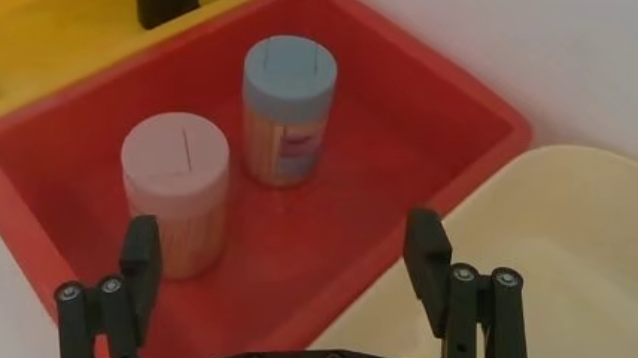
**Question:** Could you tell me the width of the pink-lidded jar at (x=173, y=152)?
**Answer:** roughly 2 inches

